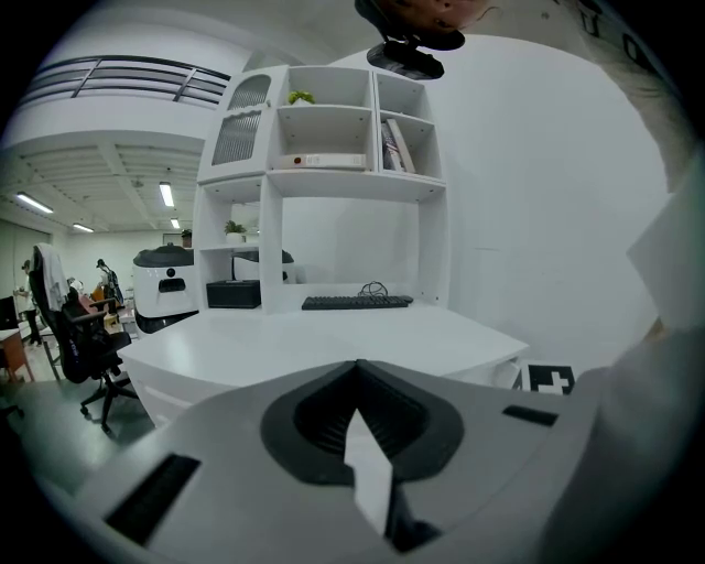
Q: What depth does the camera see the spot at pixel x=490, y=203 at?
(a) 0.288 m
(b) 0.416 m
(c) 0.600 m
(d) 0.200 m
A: c
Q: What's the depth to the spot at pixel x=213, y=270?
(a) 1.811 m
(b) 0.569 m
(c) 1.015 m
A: b
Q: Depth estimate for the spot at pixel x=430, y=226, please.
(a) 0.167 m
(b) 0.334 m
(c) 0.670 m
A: c
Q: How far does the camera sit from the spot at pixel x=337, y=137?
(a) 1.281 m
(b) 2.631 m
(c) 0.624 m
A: c
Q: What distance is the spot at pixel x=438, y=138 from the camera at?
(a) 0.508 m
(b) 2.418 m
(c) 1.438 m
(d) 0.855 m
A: a
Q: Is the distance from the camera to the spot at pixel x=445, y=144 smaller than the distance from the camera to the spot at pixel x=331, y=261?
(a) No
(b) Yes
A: b
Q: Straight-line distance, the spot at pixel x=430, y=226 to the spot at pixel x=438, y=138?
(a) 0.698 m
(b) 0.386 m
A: b
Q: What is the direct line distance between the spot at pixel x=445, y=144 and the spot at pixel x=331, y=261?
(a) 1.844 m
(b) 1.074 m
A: b
